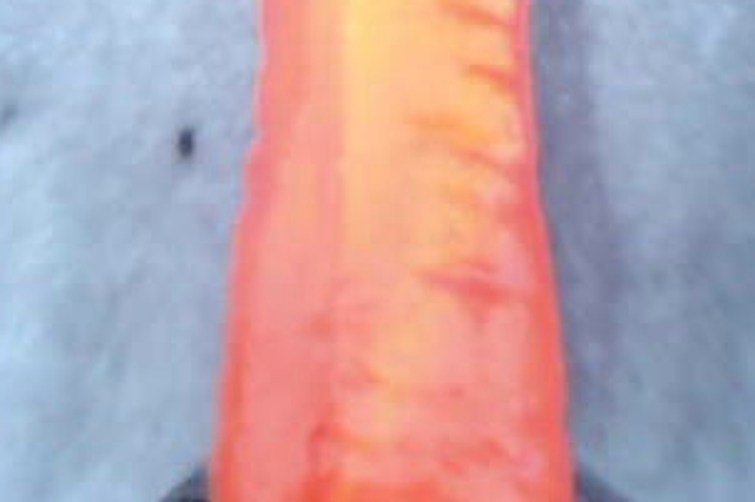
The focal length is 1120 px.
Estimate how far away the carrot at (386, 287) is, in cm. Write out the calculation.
True size ≈ 3.1 cm
Opposite edges: (231, 277), (556, 298)
Size in pixels = √((556 - 231)² + (298 - 277)²) = 326 px
Depth = focal length · true size / size in pixels = 1120 · 3.1 / 326 = 10.7 cm
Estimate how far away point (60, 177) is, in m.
0.15
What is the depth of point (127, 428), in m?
0.15
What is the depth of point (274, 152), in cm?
11.1
